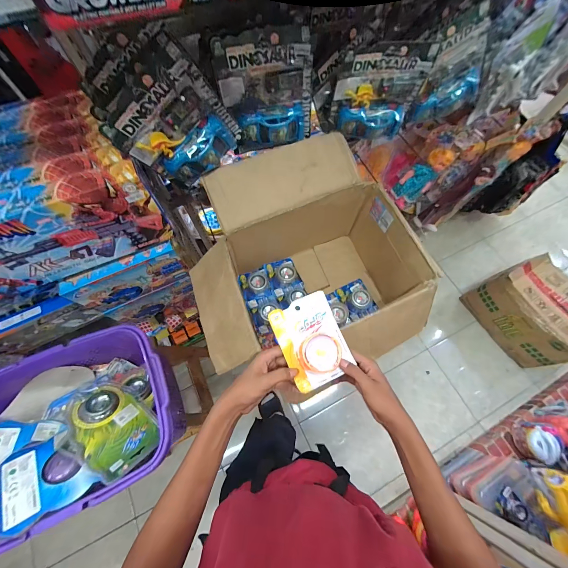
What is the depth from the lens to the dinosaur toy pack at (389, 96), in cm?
59.4
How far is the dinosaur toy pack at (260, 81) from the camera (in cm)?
55.4
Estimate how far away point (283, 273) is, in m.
0.783
